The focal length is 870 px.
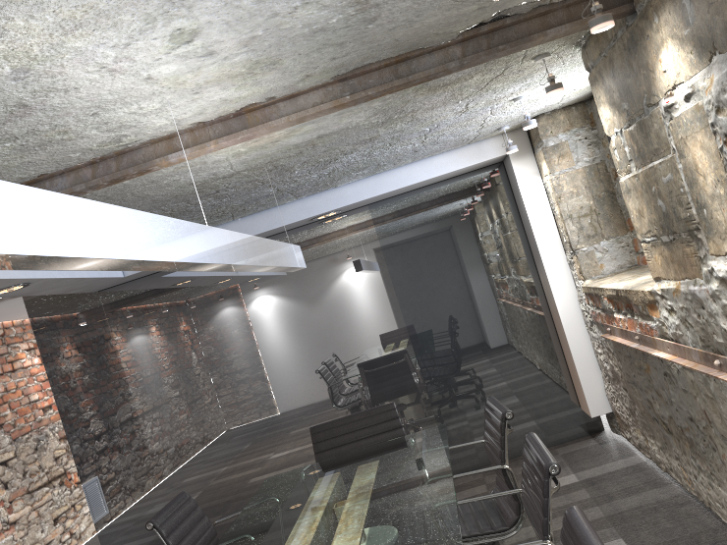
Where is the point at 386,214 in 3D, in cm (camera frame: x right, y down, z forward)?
(16, -41, 615)

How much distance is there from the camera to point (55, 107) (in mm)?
2348

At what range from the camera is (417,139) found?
487 cm

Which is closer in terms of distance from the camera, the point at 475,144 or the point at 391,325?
the point at 475,144

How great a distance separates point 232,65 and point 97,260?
107 centimetres

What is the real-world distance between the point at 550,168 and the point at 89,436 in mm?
3756

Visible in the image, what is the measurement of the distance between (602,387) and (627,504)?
137 centimetres

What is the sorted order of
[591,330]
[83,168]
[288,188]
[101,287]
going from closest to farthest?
[83,168] → [288,188] → [591,330] → [101,287]

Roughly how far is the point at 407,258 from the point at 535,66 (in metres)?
2.49

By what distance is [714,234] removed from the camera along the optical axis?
277 centimetres

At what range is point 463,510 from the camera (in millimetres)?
3609

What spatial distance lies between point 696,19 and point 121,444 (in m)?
5.12

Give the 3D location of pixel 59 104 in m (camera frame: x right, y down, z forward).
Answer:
(-0.81, -0.45, 2.34)

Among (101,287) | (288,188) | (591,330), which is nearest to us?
(288,188)

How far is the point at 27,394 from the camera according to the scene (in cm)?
598

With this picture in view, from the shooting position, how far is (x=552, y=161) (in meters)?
5.38

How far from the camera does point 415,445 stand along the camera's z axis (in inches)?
153

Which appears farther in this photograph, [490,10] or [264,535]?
[264,535]

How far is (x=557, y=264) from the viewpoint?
569 cm

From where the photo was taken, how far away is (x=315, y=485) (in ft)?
12.1

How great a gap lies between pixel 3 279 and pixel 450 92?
2304 mm

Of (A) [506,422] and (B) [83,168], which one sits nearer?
(B) [83,168]

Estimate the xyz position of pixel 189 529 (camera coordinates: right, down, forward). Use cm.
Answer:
(-72, 106, 358)
